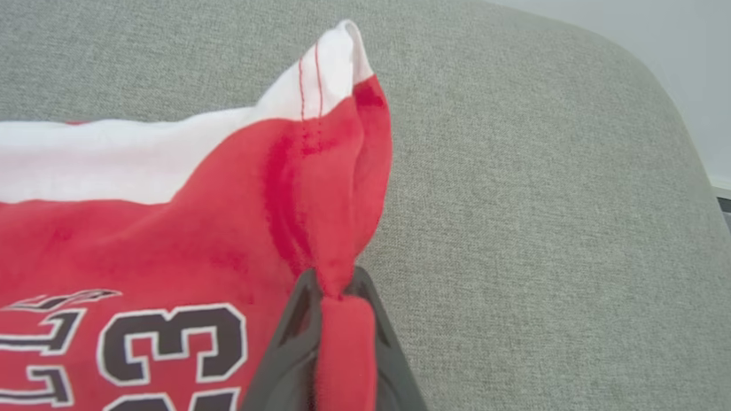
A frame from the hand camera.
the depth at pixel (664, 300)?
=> approx. 192 mm
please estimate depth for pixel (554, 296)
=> approx. 176 mm
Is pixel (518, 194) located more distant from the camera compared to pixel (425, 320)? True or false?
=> true
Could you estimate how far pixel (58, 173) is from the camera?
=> approx. 151 mm
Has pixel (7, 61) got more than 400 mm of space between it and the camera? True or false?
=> false
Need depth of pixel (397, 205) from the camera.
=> approx. 177 mm
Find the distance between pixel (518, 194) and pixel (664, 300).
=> approx. 80 mm
